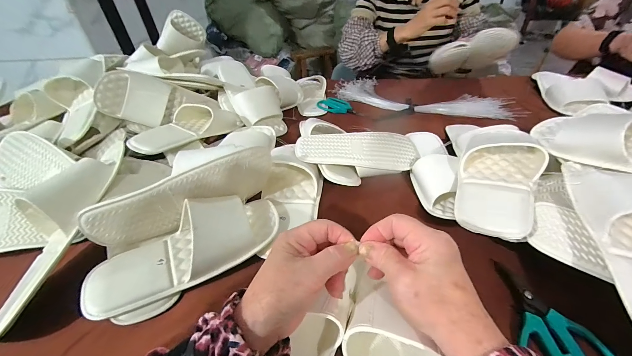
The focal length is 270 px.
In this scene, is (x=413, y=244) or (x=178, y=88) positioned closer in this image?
(x=413, y=244)

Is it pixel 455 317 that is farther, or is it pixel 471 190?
pixel 471 190

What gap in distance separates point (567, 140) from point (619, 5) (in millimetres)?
1015

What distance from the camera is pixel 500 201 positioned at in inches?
13.60

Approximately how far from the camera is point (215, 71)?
665mm

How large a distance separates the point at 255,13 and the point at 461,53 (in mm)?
1715

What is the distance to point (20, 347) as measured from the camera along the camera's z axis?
311mm

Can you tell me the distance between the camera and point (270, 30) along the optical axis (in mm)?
2087

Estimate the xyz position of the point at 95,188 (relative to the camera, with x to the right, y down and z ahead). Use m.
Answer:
(-0.295, 0.014, 0.358)

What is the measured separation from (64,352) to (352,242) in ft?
1.16

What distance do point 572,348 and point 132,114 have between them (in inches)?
29.89

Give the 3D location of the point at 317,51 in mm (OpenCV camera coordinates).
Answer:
(15, -1171, 2490)

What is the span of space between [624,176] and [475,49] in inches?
19.71

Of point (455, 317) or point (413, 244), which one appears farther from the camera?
point (413, 244)

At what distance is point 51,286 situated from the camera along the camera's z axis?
390mm

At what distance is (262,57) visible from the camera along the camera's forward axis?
2221mm

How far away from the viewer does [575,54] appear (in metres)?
0.94

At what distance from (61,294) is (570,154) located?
2.559 ft

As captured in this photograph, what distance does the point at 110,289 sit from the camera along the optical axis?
32.2 centimetres

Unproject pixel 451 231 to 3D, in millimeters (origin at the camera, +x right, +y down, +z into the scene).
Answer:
(195, 77, 387)

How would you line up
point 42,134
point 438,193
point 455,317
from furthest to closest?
point 42,134 → point 438,193 → point 455,317

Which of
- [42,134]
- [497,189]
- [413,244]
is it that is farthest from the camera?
[42,134]

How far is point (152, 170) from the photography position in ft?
1.61
